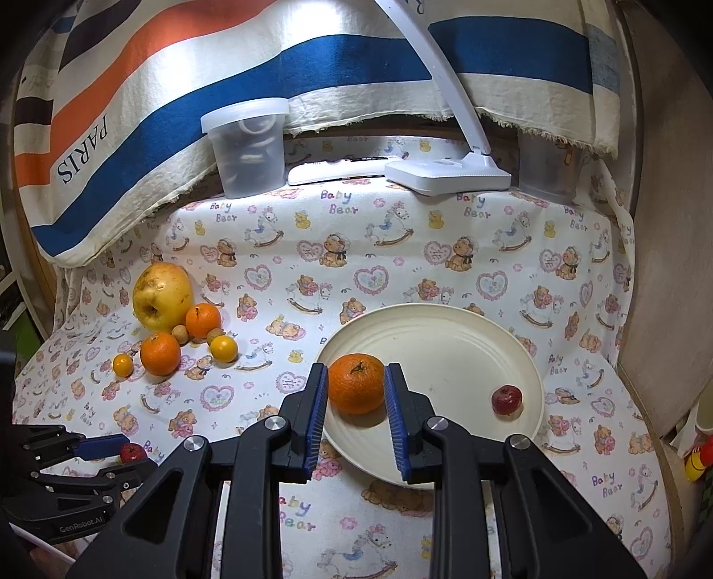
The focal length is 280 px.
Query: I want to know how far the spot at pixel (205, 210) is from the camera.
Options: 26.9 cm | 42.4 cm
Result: 26.9 cm
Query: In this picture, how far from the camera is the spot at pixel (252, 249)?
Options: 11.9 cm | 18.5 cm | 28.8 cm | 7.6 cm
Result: 28.8 cm
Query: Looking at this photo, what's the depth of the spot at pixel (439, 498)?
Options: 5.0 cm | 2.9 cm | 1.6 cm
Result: 5.0 cm
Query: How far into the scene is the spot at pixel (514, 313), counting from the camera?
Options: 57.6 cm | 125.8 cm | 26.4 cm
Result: 26.4 cm
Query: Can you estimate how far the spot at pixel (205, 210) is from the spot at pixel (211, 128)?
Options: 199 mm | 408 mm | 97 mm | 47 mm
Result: 97 mm
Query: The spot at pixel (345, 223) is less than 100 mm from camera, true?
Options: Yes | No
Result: No
